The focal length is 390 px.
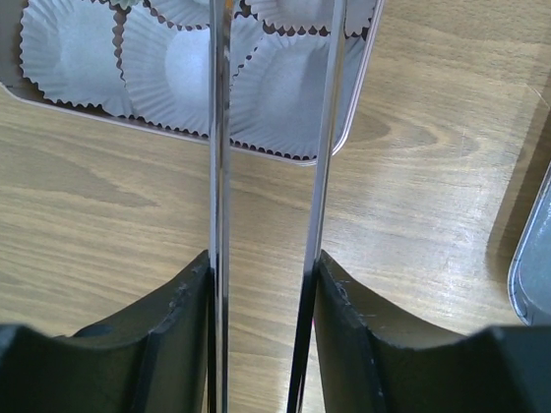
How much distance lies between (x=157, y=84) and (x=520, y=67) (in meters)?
0.201

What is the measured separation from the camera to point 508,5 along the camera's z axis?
203mm

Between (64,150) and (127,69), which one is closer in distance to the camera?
(127,69)

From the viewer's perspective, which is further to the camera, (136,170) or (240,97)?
(136,170)

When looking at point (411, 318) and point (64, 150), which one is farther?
point (64, 150)

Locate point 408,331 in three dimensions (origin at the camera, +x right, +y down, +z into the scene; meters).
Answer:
(0.025, 0.024, 0.073)

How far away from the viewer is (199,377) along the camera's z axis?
10.9 cm

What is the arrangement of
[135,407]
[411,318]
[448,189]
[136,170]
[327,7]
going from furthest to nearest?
[136,170]
[448,189]
[327,7]
[411,318]
[135,407]

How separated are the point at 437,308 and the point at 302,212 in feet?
0.359

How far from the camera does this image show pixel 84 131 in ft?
0.843

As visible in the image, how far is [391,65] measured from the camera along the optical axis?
0.219 metres

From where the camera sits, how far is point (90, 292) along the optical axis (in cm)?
29.2

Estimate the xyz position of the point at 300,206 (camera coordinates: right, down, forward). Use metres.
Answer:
(0.016, 0.000, 0.249)

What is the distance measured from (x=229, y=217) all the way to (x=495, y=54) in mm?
181

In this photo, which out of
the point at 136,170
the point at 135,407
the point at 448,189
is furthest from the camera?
the point at 136,170

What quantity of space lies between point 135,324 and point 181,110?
0.168 m

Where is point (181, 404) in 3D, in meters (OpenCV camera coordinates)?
(-0.022, 0.047, 0.089)

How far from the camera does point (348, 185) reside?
240 mm

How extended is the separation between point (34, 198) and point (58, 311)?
94 millimetres

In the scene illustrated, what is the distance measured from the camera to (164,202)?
0.860 ft

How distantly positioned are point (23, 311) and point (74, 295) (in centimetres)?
5.4

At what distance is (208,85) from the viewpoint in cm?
22.7

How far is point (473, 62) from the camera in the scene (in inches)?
8.35
